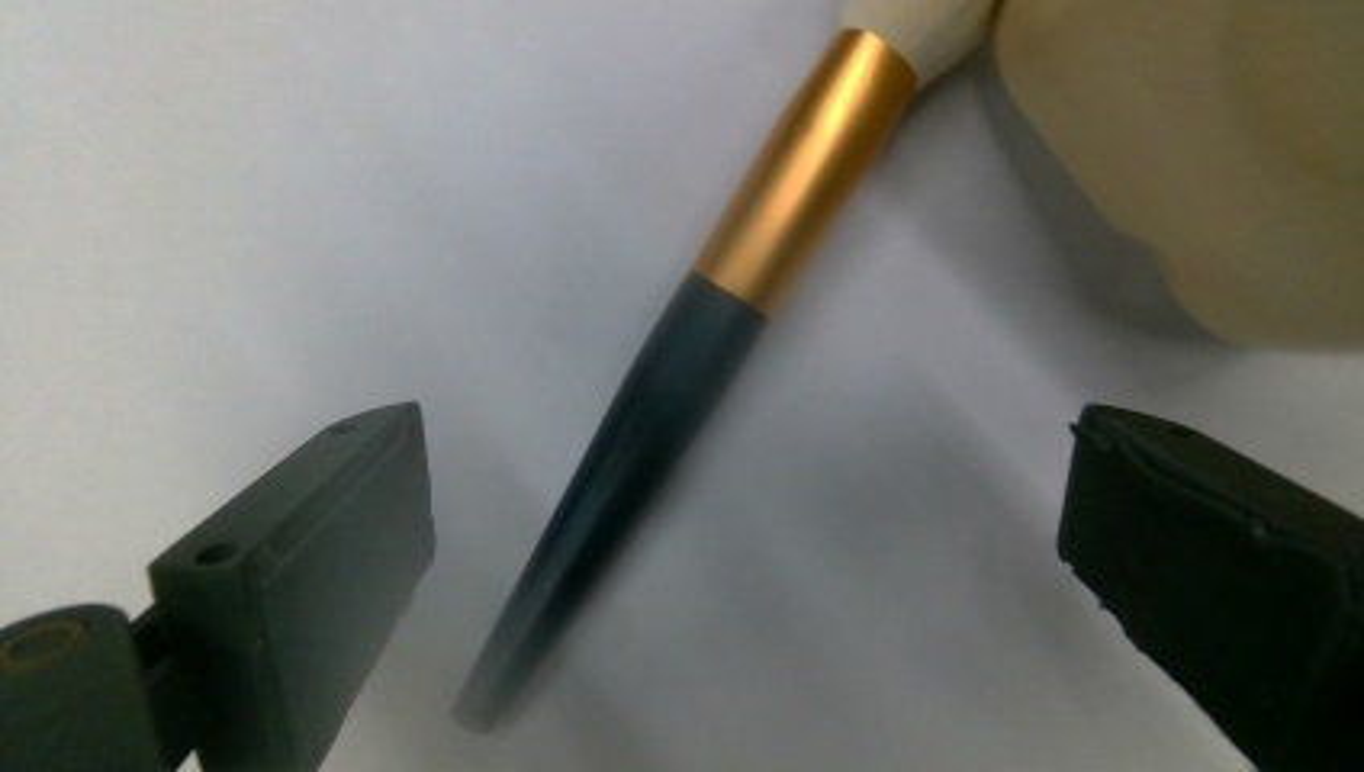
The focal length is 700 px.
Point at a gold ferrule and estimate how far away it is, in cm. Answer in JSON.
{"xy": [834, 127], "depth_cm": 11.1}
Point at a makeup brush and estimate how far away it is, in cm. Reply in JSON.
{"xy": [902, 40], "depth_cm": 10.8}
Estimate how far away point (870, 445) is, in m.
0.130
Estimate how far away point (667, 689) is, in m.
0.135
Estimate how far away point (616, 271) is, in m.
0.134
